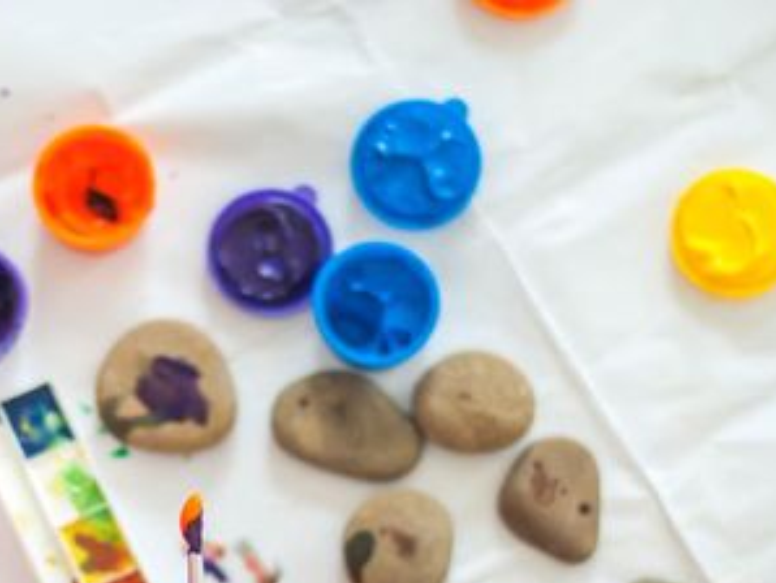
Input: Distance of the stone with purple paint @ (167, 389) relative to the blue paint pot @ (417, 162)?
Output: That's roughly 156 mm.
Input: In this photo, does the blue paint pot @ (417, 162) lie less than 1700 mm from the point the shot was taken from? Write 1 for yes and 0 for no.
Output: 1
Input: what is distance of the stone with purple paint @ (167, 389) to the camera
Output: 986 mm from the camera.
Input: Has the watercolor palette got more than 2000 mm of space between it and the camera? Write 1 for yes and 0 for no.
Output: 0
